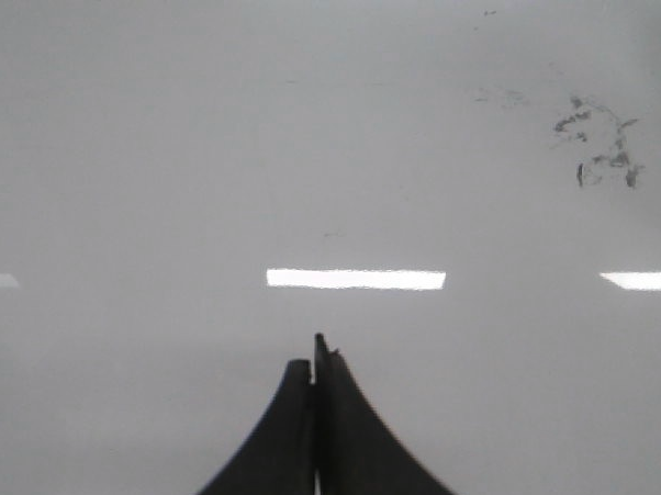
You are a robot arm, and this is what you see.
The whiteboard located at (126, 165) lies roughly 269 mm from the fingertips.
